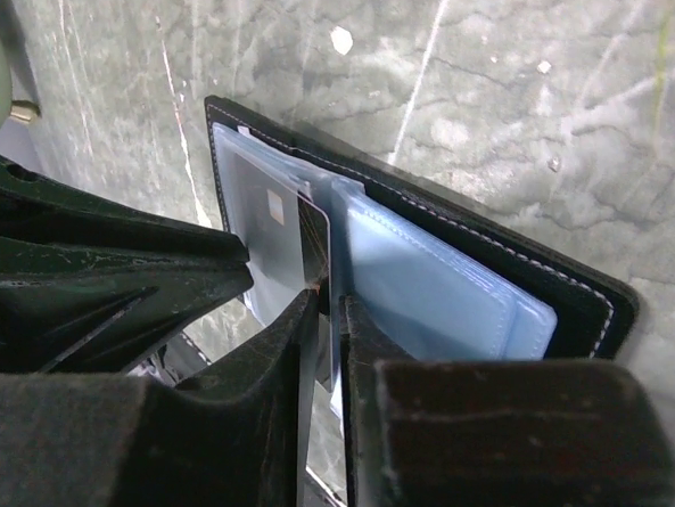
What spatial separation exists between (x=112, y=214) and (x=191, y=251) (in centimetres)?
3.0

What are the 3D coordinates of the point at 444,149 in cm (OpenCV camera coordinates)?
(2.5, -2.4, 10.5)

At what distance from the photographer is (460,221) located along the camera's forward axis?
0.342ft

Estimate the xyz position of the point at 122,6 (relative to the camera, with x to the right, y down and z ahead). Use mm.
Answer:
(-104, -119, 213)

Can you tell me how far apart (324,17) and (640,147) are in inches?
3.27

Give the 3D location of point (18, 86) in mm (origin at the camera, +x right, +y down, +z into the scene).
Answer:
(-366, -192, 512)

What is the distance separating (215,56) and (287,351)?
12.4cm

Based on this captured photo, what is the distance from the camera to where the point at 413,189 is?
117mm

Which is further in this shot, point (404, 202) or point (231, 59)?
point (231, 59)

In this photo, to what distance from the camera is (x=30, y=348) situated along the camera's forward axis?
147mm

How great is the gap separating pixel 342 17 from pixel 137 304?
115 millimetres

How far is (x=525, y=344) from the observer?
0.097 metres

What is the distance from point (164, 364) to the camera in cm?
43.8

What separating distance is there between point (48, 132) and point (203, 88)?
1.333ft

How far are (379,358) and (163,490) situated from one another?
0.190 feet

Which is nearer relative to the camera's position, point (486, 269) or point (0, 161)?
point (486, 269)

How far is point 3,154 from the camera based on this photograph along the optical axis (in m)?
0.606

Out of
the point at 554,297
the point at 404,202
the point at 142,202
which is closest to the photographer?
the point at 554,297

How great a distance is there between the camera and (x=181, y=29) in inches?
7.00

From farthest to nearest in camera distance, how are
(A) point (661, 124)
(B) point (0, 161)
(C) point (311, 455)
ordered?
(C) point (311, 455), (B) point (0, 161), (A) point (661, 124)

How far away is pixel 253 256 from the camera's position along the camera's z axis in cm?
18.2

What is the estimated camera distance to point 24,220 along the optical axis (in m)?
0.145

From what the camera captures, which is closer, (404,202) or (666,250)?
(666,250)
